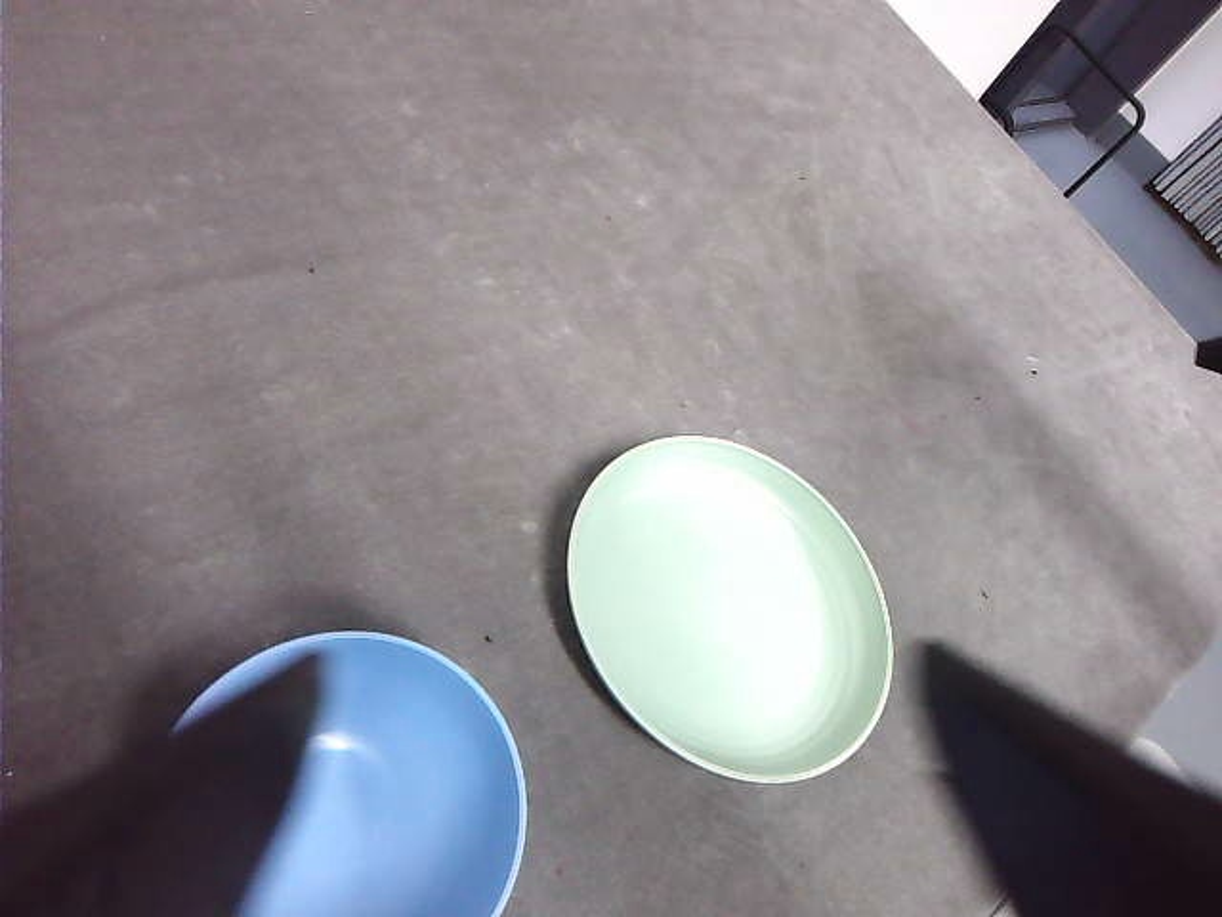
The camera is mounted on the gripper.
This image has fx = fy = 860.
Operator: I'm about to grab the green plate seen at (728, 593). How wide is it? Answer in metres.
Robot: The green plate seen at (728, 593): about 0.198 metres.
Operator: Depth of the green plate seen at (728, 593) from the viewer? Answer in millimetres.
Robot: Depth: 500 millimetres.
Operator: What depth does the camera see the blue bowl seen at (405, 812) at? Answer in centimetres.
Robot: I'd say 36.7 centimetres.
